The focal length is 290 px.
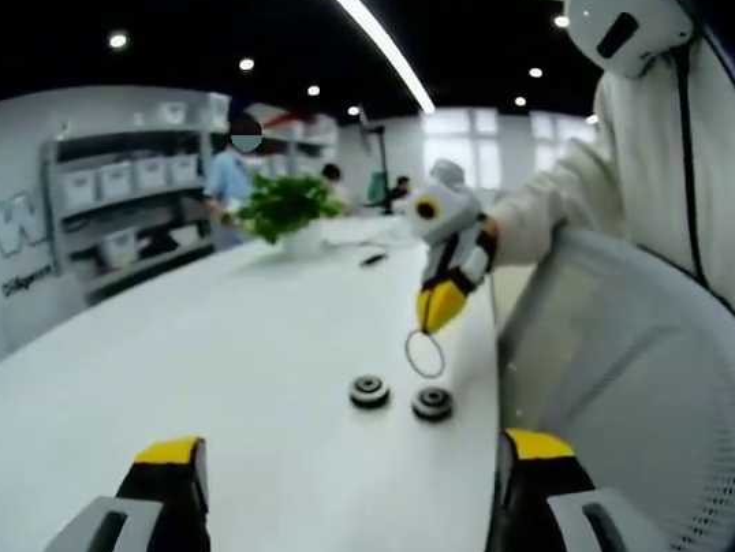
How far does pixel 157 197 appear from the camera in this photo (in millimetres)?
2180

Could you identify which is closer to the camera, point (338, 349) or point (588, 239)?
point (588, 239)

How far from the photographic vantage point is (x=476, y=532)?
136 mm

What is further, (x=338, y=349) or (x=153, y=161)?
(x=153, y=161)

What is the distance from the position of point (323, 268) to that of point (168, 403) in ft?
1.925

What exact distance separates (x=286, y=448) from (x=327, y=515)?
0.274ft

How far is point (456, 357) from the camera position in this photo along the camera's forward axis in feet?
1.188

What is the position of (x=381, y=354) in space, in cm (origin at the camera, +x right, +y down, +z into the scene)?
(2.0, 10.5, 38.2)

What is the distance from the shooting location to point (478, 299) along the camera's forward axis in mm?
537

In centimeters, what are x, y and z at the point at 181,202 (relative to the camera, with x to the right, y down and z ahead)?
(-187.3, -79.5, 246.9)

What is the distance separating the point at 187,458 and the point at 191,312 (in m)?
0.603

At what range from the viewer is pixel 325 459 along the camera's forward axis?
0.217 metres

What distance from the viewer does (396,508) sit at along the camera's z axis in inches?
6.52

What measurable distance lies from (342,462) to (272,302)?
0.438 meters

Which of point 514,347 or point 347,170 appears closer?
point 514,347

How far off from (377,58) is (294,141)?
1806mm

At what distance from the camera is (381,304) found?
21.53 inches

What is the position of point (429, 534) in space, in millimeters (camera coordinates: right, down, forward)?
(48, 179, 140)

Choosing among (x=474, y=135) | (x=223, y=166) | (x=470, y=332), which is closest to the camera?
(x=470, y=332)

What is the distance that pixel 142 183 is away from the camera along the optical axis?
5.374 feet

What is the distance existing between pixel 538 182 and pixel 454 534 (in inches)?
16.69

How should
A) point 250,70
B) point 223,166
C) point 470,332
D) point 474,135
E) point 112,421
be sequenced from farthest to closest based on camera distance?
point 474,135 → point 250,70 → point 223,166 → point 470,332 → point 112,421

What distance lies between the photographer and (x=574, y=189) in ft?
1.073
